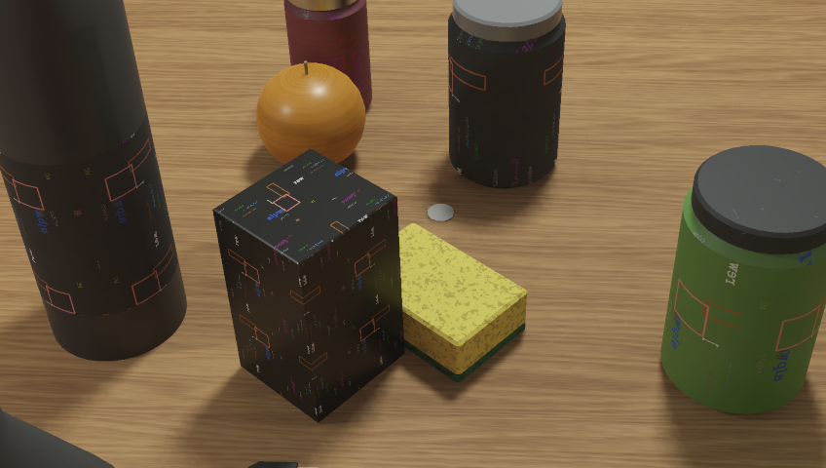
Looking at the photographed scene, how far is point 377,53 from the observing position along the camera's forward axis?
100.8cm

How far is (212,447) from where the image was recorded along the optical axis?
683 millimetres

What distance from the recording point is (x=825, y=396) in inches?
27.54

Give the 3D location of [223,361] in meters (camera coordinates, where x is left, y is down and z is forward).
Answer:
(0.119, 0.080, 0.736)

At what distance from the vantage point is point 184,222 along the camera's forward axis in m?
0.841

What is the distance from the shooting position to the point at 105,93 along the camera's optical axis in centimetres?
62.7

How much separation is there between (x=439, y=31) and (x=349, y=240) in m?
0.439

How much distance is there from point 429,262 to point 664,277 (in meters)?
0.162

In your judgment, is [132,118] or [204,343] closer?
[132,118]

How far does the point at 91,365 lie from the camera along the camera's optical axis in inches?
28.99

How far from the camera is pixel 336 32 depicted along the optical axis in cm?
87.2

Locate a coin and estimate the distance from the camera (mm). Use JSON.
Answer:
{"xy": [440, 213], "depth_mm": 837}

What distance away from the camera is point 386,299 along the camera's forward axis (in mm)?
691

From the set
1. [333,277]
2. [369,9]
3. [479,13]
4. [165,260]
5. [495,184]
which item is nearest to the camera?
[333,277]

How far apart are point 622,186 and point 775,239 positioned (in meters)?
0.261

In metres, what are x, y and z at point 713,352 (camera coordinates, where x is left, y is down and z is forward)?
(-0.170, 0.067, 0.661)

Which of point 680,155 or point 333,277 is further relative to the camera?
point 680,155

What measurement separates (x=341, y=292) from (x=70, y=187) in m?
0.161

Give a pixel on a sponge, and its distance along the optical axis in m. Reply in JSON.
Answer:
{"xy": [455, 305], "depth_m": 0.718}
